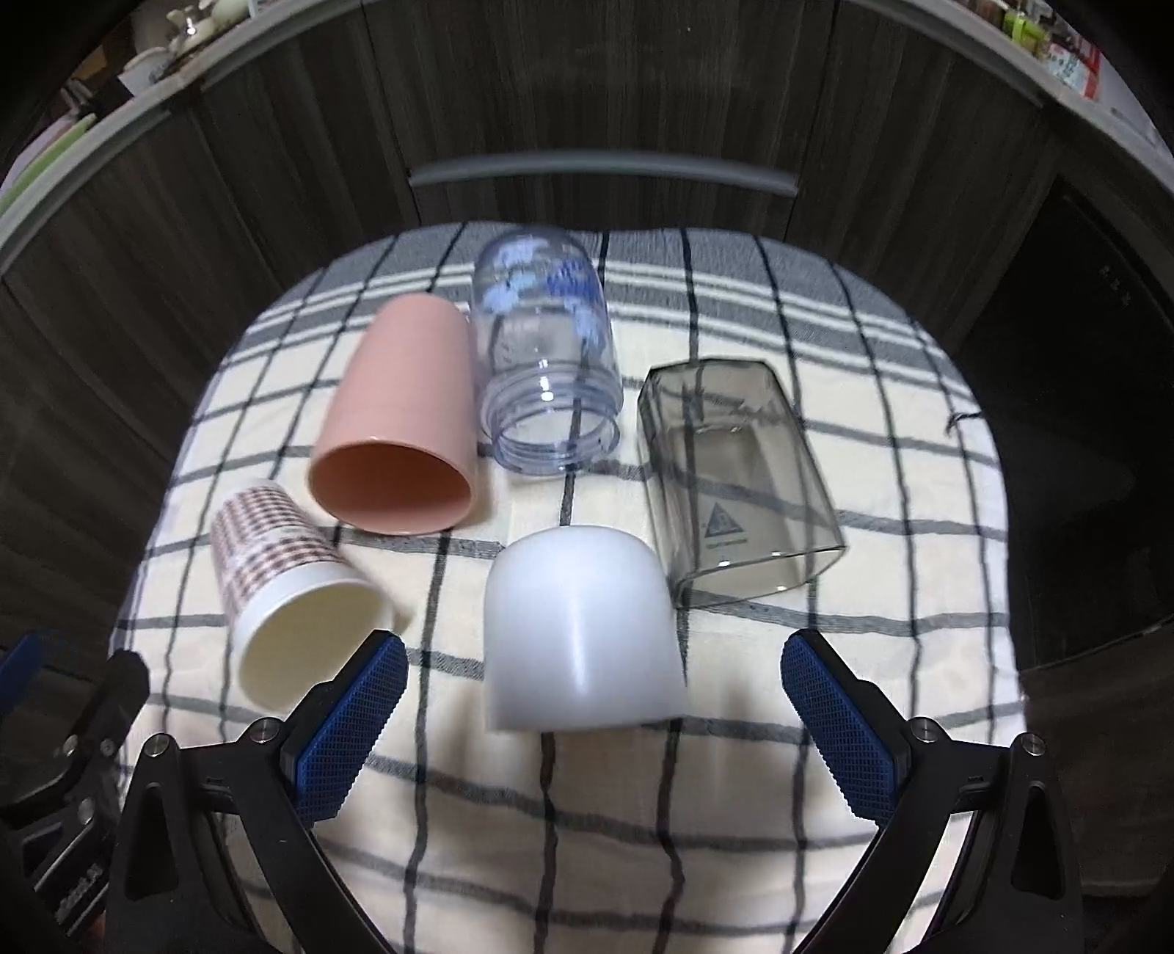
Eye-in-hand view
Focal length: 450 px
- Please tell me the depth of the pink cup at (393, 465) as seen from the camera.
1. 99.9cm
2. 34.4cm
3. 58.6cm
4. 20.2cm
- 4
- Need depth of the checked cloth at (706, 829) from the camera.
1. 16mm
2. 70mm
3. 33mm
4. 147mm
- 4
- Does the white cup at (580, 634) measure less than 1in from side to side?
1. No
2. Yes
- 1
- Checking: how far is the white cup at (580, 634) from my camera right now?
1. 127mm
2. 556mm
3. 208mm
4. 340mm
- 1
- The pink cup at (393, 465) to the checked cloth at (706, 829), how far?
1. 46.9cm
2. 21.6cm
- 2
